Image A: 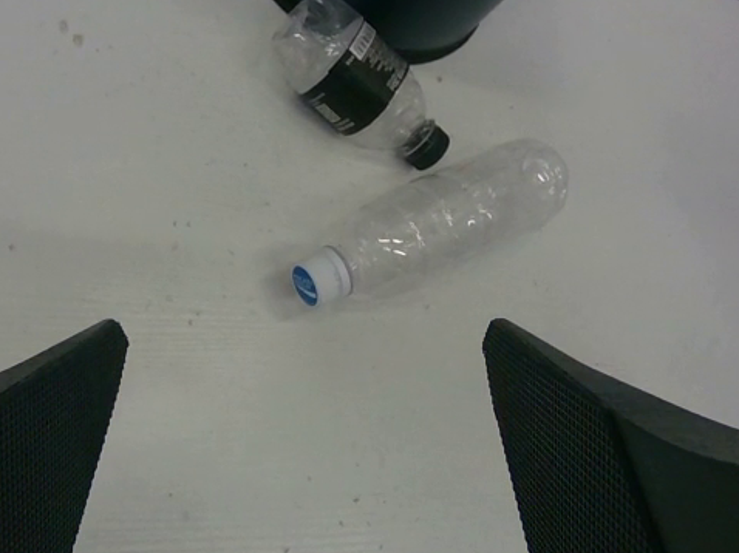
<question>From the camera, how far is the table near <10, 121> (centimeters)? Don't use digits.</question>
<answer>Thirty-one centimetres.</answer>
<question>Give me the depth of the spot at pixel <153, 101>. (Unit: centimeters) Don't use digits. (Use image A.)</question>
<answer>Thirty-five centimetres.</answer>
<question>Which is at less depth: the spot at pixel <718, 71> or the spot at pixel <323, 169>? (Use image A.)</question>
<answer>The spot at pixel <323, 169>.</answer>
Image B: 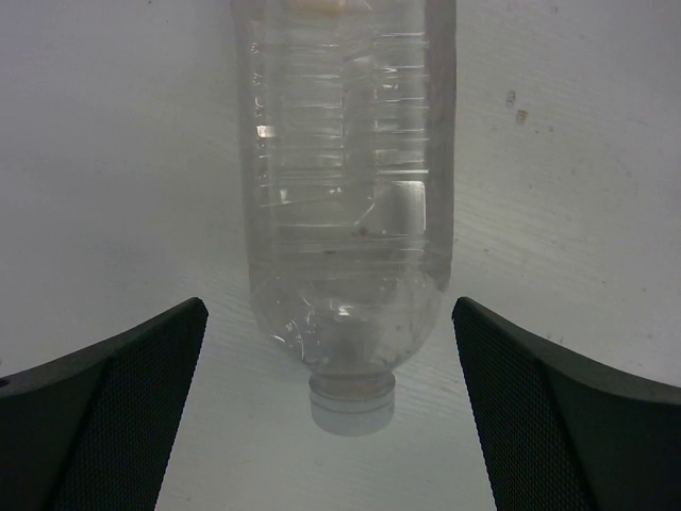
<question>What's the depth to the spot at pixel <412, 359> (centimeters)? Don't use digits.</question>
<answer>Twenty-three centimetres.</answer>
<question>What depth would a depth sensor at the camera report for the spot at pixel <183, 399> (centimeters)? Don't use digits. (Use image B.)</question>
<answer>Thirteen centimetres.</answer>
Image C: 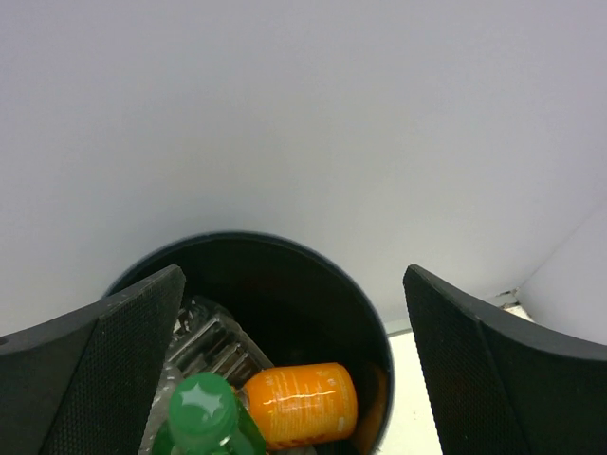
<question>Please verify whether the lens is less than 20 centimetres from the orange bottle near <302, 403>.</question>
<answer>No.</answer>
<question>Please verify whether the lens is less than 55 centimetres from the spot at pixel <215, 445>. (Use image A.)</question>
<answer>Yes.</answer>
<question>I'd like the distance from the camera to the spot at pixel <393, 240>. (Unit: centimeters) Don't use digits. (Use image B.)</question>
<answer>Twenty-two centimetres.</answer>
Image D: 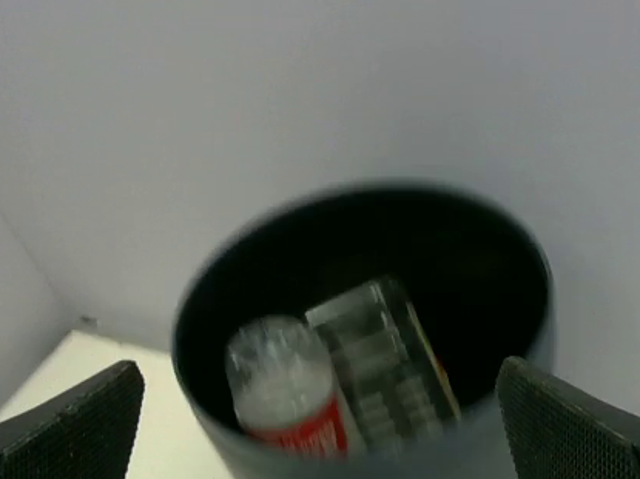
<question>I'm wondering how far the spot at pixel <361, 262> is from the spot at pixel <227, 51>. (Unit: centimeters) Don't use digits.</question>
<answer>Eighteen centimetres.</answer>
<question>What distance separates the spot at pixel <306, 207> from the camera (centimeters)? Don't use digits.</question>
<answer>Forty-one centimetres.</answer>
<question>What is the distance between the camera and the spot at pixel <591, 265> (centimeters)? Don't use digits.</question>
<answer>Forty-one centimetres.</answer>
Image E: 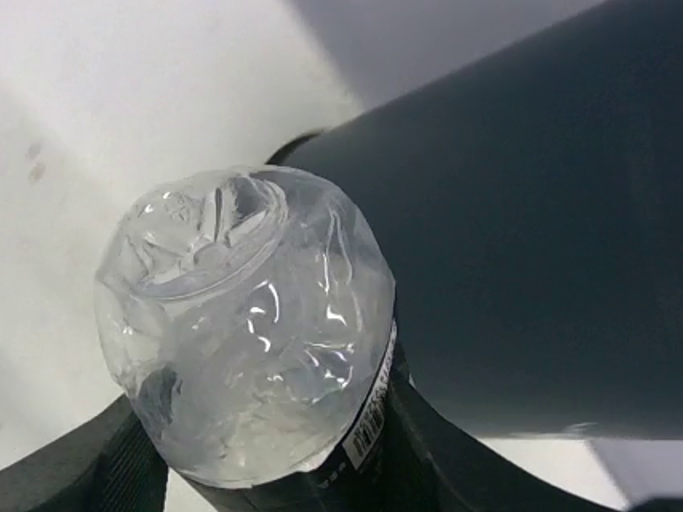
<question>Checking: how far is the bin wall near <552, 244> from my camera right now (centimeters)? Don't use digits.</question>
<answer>Twenty-seven centimetres.</answer>
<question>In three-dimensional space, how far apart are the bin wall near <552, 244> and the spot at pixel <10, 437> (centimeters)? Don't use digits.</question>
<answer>Twenty-six centimetres.</answer>
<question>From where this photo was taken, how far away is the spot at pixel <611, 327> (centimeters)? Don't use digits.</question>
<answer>Twenty-seven centimetres.</answer>
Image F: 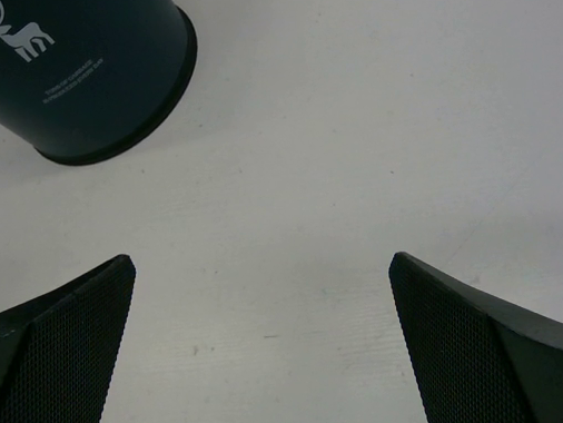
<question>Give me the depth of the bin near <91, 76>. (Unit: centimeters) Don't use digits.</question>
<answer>Thirty-seven centimetres.</answer>
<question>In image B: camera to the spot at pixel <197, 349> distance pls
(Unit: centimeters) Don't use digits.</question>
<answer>Fourteen centimetres.</answer>
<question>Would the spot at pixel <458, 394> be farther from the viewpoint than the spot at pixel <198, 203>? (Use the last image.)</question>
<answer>No.</answer>
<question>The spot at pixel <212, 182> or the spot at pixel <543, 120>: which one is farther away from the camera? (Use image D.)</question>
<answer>The spot at pixel <212, 182>.</answer>
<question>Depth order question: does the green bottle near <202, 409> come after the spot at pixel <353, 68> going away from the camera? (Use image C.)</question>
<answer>No.</answer>
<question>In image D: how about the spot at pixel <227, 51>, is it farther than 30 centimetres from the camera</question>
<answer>Yes.</answer>
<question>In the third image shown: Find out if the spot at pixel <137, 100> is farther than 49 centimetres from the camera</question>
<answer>No.</answer>
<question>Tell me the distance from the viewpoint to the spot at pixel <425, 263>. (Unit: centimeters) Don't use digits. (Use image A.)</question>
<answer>Thirty-seven centimetres.</answer>
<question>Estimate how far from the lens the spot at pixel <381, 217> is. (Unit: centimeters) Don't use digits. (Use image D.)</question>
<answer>Forty-one centimetres.</answer>
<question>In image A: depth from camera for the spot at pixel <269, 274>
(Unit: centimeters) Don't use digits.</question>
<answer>Thirty-seven centimetres.</answer>
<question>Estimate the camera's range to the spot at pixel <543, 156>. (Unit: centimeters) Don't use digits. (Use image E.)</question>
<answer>Twenty-seven centimetres.</answer>
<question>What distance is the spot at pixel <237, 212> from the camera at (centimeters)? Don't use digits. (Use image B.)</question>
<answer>Twenty-two centimetres.</answer>
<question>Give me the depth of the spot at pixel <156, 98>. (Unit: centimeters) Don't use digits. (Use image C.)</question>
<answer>Twenty-five centimetres.</answer>
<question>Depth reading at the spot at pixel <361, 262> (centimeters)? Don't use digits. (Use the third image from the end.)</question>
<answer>Forty-three centimetres.</answer>
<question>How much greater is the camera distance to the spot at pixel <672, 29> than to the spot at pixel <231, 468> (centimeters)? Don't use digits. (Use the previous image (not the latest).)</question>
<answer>Fourteen centimetres.</answer>
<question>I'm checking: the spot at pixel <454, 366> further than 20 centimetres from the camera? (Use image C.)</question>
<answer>No.</answer>
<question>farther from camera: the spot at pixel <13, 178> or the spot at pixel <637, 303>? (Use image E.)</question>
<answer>The spot at pixel <13, 178>.</answer>
